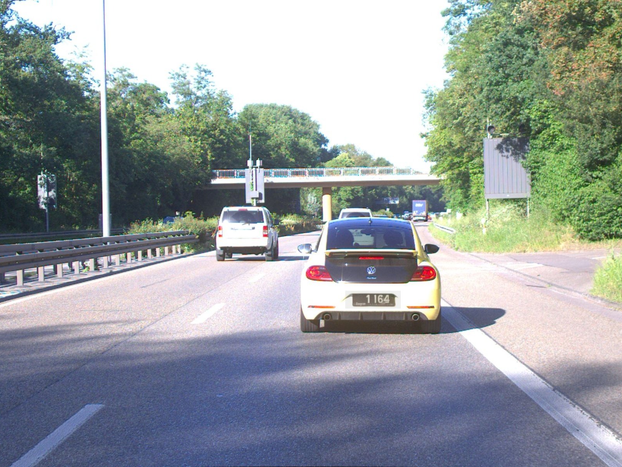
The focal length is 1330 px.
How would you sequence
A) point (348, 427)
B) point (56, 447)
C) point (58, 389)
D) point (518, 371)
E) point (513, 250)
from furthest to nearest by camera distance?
1. point (513, 250)
2. point (518, 371)
3. point (58, 389)
4. point (348, 427)
5. point (56, 447)

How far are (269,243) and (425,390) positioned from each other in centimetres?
2995

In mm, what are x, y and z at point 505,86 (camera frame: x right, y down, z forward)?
(7992, -5985, 54839)

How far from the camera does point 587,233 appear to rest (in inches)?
1787

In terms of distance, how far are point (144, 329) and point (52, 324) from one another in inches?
58.3

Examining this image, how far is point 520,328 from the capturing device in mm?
18409

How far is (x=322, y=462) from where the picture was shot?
8370 millimetres

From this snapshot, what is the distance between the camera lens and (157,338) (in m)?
16.8

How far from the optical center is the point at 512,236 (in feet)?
161

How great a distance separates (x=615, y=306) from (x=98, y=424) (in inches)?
591

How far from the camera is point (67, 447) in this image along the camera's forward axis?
8.85 meters

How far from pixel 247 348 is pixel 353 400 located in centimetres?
454

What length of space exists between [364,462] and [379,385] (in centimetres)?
382

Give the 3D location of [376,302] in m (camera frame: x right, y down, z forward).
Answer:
(0.75, 0.79, 15.30)

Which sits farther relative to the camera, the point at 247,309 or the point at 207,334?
the point at 247,309

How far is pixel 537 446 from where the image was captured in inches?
359

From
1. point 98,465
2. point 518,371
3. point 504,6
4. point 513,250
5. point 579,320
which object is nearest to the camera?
point 98,465

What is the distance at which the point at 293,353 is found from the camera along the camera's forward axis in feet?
49.4

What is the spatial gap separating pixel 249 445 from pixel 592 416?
3035 millimetres

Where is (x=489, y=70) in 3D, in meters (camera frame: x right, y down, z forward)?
(7.50, -6.81, 56.04)

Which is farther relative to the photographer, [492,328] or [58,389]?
[492,328]

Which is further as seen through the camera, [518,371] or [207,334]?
[207,334]

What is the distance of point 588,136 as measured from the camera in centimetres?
4485
